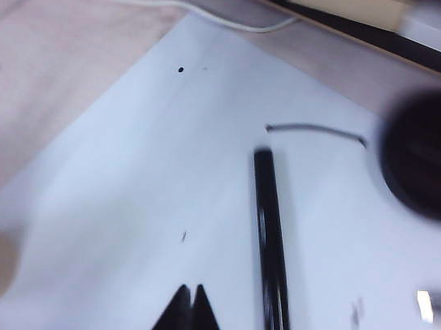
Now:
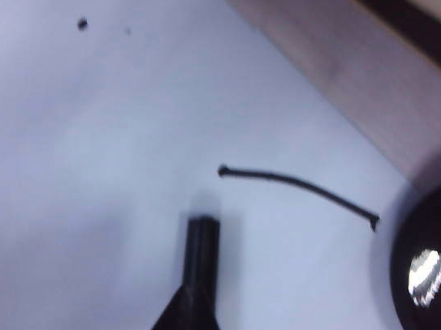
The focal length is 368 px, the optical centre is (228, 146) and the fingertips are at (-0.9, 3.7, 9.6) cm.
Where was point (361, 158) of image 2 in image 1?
[349, 110]
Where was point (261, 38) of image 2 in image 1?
[280, 62]
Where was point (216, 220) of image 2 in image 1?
[269, 151]
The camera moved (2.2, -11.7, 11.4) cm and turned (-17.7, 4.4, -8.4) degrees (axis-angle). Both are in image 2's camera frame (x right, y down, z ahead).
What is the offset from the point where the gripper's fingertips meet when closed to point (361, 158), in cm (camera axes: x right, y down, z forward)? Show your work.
Same point in image 1: (349, 110)
Lens distortion: small
With the camera's turn undone = (349, 110) rotated by (17.7, -4.4, 8.4) degrees = (339, 8)
Shift in y = 8 - 158 = -150 px
Pixels from centre = 8 - 146 = -138 px
Depth = (focal length × move down - pixels from centre × move ahead) / shift = (368 × (-11.7) - (-138) × 11.4) / (-150) = (-4305.6 - (-1573.2)) / (-150) = -2732.4 / (-150) = 18.2 cm
Right of the camera = (x - centre x) × depth / focal length = (361 - 228) × 18.2 / 368 = 6.6 cm
Down from the camera = (y - centre y) × depth / focal length = (158 - 146) × 18.2 / 368 = 0.6 cm
Offset = (right, down, depth) - fingertips = (6.6, 0.6, 18.2) - (-0.9, 3.7, 9.6) = (7.5, -3.1, 8.6) cm
If I closed now, would that point be between the fingertips? no
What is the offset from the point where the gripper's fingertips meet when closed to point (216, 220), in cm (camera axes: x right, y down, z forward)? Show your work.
Same point in image 1: (269, 151)
Lens distortion: small
With the camera's turn undone = (269, 151) rotated by (17.7, -4.4, 8.4) degrees = (249, 39)
Shift in y = 39 - 220 = -181 px
Pixels from centre = 39 - 146 = -107 px
Depth = (focal length × move down - pixels from centre × move ahead) / shift = (368 × (-11.7) - (-107) × 11.4) / (-181) = (-4305.6 - (-1219.8)) / (-181) = -3085.8 / (-181) = 17.0 cm
Right of the camera = (x - centre x) × depth / focal length = (216 - 228) × 17.0 / 368 = -0.6 cm
Down from the camera = (y - centre y) × depth / focal length = (220 - 146) × 17.0 / 368 = 3.4 cm
Offset = (right, down, depth) - fingertips = (-0.6, 3.4, 17.0) - (-0.9, 3.7, 9.6) = (0.3, -0.3, 7.4) cm
If I closed now, would that point be between the fingertips? no
